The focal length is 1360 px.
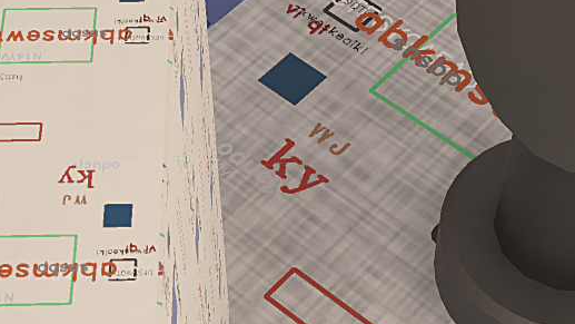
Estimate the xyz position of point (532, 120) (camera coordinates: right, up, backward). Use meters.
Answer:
(0.079, 0.013, -0.441)

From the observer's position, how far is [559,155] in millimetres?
437

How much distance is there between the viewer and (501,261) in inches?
20.87

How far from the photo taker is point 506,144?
56.5 centimetres

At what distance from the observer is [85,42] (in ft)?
0.917

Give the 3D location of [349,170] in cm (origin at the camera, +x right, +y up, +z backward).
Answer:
(2.7, -0.4, -60.0)

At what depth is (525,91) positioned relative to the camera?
43.6 cm

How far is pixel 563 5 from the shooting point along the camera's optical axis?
39.6cm

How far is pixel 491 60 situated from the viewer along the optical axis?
445 mm

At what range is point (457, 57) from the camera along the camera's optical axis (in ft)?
2.099

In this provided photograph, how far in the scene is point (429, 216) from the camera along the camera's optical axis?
58.5 centimetres
